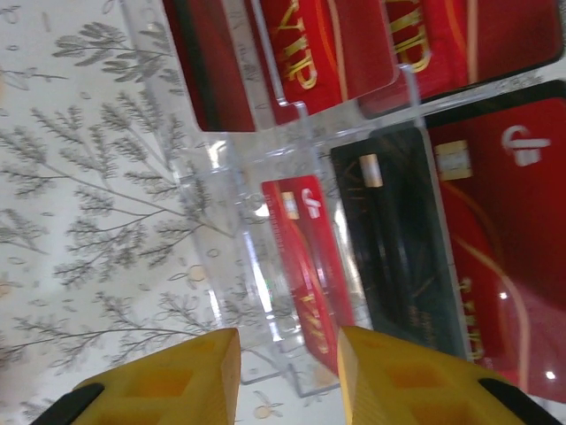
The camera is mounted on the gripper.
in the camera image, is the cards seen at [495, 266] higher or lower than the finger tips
The cards seen at [495, 266] is higher in the camera image.
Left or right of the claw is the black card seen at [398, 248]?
right
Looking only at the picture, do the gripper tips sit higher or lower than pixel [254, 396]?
The gripper tips are higher in the picture.
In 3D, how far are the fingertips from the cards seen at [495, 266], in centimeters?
Approximately 6.4 centimeters.
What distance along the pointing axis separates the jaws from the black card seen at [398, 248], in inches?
Around 1.1 inches to go.
